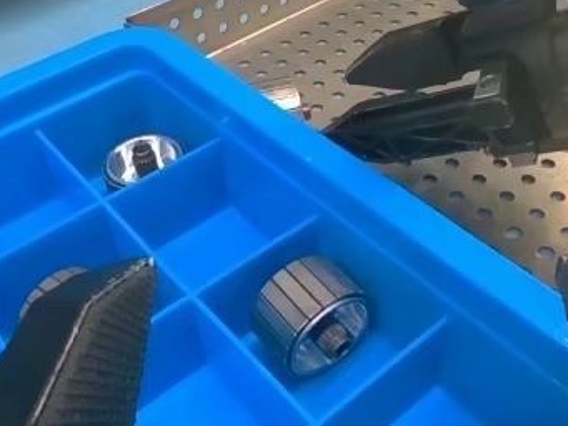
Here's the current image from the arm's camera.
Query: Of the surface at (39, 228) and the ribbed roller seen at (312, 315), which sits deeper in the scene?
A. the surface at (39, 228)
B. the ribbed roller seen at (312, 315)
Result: A. the surface at (39, 228)
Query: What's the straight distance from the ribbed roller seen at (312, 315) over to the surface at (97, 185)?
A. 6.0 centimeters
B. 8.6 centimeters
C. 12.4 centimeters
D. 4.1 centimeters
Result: C. 12.4 centimeters
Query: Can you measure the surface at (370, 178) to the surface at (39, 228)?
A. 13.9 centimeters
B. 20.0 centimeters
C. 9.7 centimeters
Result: A. 13.9 centimeters
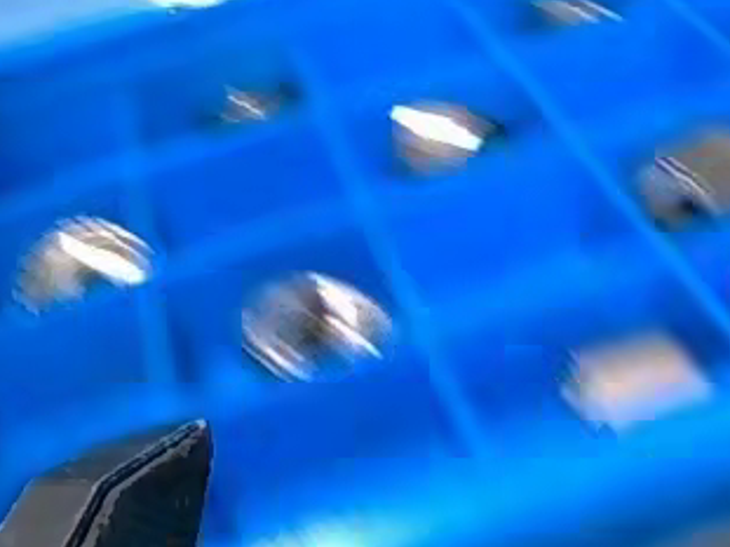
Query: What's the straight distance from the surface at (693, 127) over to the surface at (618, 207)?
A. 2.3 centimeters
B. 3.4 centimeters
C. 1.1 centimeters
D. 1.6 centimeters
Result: B. 3.4 centimeters
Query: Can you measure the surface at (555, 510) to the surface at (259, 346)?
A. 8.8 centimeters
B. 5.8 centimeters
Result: A. 8.8 centimeters
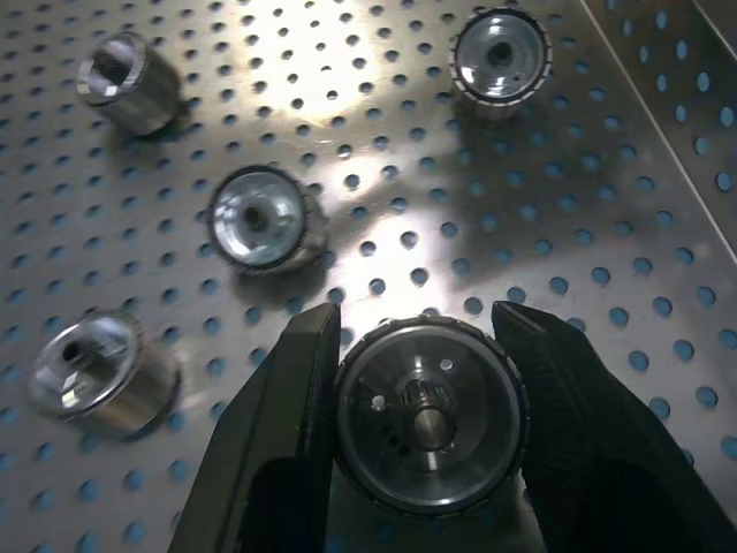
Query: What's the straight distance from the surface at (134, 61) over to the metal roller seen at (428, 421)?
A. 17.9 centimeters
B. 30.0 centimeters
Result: A. 17.9 centimeters
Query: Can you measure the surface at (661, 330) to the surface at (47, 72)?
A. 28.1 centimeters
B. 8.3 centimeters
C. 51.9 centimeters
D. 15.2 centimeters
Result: A. 28.1 centimeters
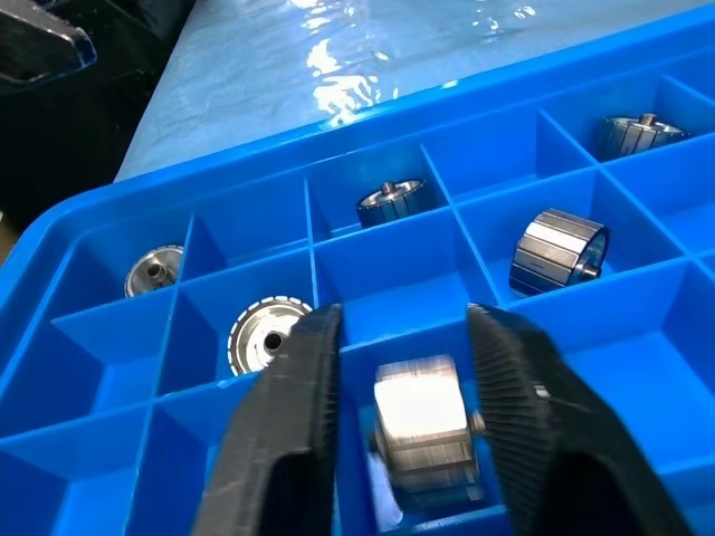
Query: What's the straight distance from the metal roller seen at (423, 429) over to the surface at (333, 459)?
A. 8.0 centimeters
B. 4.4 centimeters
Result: B. 4.4 centimeters
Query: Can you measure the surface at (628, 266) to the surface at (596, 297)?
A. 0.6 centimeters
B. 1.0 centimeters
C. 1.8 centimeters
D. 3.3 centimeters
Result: D. 3.3 centimeters
